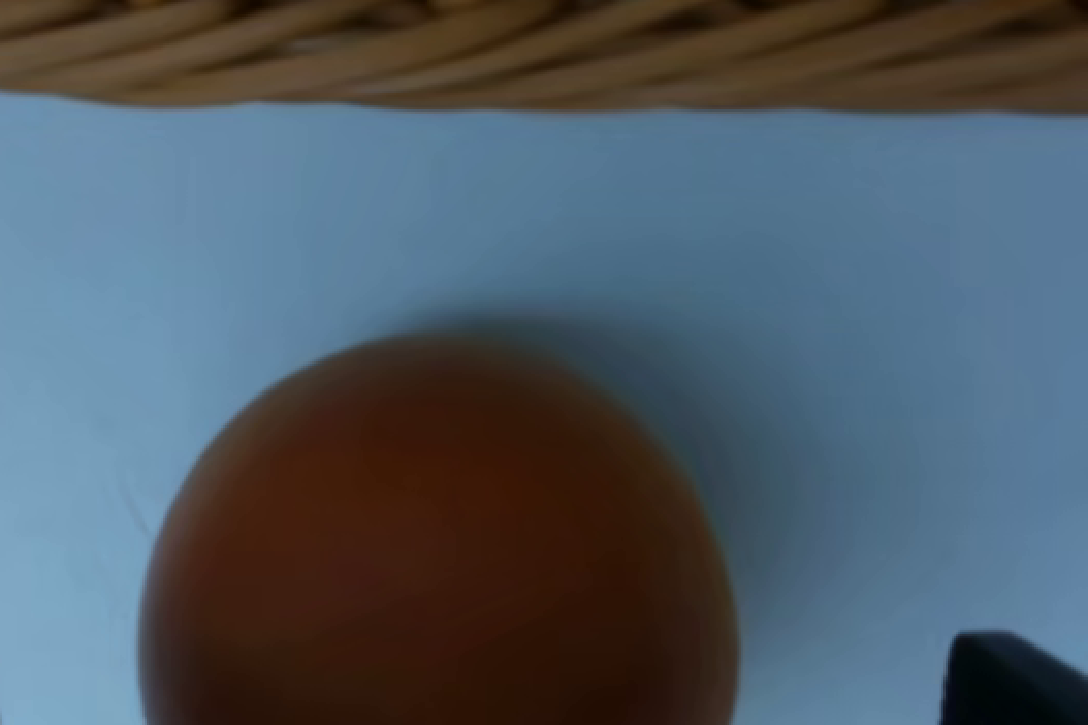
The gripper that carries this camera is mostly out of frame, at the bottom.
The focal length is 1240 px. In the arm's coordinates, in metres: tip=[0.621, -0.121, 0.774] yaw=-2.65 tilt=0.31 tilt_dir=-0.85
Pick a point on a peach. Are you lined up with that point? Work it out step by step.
Peach: pixel (438, 602)
Spot straight below the gripper: (472, 714)
Offset right in the picture ≈ -0.003 m
Offset up in the picture ≈ 0.011 m
Picture right, in the arm's axes = (cos(yaw), sin(yaw)) = (cos(-2.65), sin(-2.65)) = (-0.882, -0.472)
Picture up, in the arm's axes = (-sin(yaw), cos(yaw)) = (0.472, -0.882)
Move = offset right * picture right + offset up * picture up = -0.003 * (-0.882, -0.472) + 0.011 * (0.472, -0.882) = (0.008, -0.008) m
Target = tip + move = (0.621, -0.121) + (0.008, -0.008) = (0.629, -0.129) m
Distance to move = sqrt(0.008^2 + (-0.008)^2) = 0.011 m
Lined up (within 0.02 m)? 0.011 < 0.02, so yes
